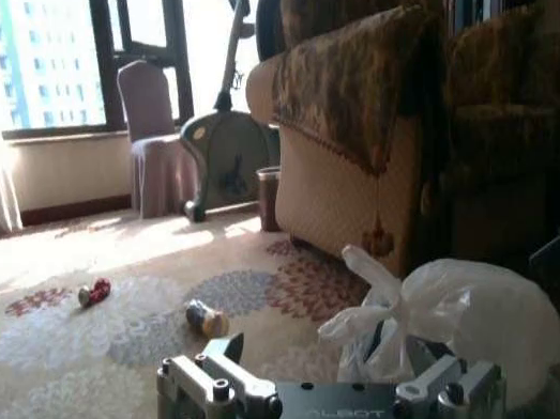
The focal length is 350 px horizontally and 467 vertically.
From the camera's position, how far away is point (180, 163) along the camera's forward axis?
8.872ft

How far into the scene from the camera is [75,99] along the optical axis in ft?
9.929

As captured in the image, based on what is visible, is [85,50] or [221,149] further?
[85,50]

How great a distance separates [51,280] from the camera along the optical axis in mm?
1616

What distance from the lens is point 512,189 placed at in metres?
1.115

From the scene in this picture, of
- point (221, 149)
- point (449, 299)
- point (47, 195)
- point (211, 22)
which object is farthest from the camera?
point (211, 22)

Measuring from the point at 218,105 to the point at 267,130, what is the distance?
0.374 m

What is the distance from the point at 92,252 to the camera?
76.58 inches

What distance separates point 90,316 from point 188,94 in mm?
2431

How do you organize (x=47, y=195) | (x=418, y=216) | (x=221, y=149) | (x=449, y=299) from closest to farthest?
(x=449, y=299) → (x=418, y=216) → (x=221, y=149) → (x=47, y=195)

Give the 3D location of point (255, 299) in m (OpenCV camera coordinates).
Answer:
(-0.084, 0.240, 1.227)

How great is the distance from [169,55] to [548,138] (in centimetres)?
302.8

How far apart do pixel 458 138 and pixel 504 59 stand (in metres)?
0.708

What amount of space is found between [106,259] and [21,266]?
0.420 metres

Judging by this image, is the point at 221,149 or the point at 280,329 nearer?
the point at 280,329

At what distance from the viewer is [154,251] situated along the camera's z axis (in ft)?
6.095

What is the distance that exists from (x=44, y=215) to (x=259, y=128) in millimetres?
1731

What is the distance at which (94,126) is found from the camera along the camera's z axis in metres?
3.087

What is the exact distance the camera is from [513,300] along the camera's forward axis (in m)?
0.313

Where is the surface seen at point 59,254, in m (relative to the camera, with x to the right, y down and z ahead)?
(-1.197, 0.189, 1.980)

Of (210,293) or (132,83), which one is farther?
(132,83)

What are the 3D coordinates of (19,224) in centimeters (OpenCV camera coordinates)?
(-189.3, 8.9, 268.3)

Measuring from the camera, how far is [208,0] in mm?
3431
